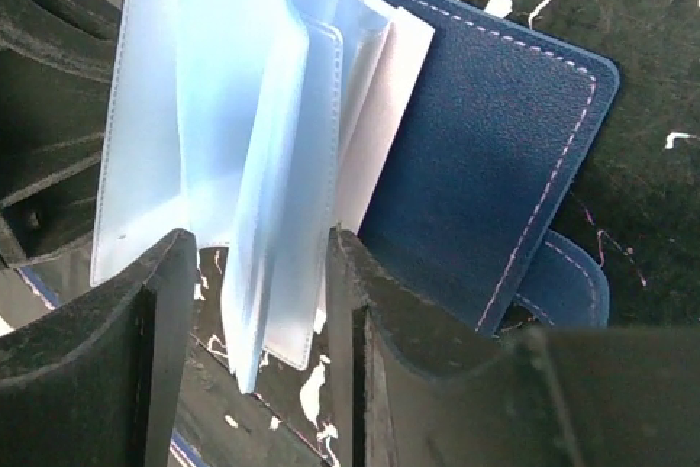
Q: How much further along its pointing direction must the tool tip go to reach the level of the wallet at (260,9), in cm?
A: 3.6 centimetres
